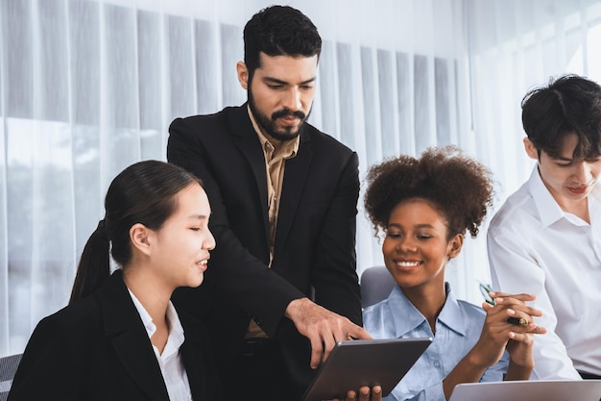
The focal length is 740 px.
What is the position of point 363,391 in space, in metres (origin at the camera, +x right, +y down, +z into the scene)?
(0.13, 0.38, 1.48)

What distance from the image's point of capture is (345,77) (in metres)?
3.56

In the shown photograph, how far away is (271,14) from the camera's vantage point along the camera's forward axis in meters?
1.70

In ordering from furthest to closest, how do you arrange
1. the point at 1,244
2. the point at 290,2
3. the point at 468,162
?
1. the point at 290,2
2. the point at 1,244
3. the point at 468,162

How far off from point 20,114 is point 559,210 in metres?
1.92

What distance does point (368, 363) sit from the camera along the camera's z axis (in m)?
1.37

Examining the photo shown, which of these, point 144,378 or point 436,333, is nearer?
point 144,378

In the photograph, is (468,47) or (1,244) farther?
(468,47)

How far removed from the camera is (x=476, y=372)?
5.40 feet

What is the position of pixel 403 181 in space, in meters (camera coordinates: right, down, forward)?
(0.28, -0.05, 1.99)

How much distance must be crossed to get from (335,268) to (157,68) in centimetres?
156

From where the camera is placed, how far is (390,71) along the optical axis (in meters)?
3.71

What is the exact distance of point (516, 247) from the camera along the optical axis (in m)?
1.87

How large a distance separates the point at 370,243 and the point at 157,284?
2.10 meters

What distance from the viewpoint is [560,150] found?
1807mm

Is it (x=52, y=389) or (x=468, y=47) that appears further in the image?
(x=468, y=47)

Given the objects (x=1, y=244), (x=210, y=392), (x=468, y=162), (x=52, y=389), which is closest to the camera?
(x=52, y=389)

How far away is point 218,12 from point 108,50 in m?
0.55

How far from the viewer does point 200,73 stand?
3.14 m

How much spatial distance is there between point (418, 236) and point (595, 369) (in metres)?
0.55

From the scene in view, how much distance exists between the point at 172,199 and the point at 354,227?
514mm

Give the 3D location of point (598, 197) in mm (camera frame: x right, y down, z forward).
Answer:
(797, -8, 1970)

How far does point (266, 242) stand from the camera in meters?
1.71
